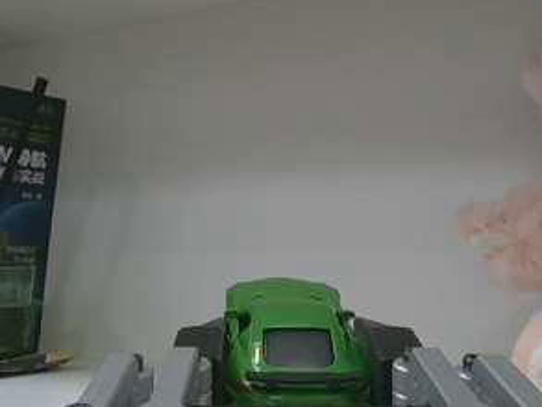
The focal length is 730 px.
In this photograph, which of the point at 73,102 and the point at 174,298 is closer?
the point at 174,298

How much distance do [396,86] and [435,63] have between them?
0.034m

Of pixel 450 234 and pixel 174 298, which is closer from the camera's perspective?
pixel 450 234

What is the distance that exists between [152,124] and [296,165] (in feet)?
0.518

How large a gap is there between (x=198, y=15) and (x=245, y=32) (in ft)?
0.182

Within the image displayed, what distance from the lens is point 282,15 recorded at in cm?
61.7

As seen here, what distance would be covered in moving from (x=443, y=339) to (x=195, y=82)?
311 millimetres

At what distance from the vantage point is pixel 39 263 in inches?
28.37

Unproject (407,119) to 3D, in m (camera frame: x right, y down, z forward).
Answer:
(0.105, -0.065, 0.557)

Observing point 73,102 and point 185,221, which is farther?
point 73,102

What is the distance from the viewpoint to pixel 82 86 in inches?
28.50

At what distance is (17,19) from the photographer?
0.688 meters

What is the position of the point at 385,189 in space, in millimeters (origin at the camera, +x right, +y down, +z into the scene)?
(88, -11, 561)

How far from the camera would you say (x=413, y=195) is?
1.808 ft

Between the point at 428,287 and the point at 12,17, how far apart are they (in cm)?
46.0

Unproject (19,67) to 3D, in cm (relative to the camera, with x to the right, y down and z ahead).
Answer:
(-27.2, -14.8, 77.1)

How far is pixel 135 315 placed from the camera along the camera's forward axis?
66.6 cm

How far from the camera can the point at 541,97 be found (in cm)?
43.4

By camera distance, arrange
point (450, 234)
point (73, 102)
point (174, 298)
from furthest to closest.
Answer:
point (73, 102) → point (174, 298) → point (450, 234)

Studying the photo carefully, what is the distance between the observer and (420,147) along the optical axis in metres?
0.551

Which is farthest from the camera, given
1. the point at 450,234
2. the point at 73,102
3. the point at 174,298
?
the point at 73,102

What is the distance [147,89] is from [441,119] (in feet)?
0.935

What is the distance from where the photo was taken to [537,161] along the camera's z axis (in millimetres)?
508
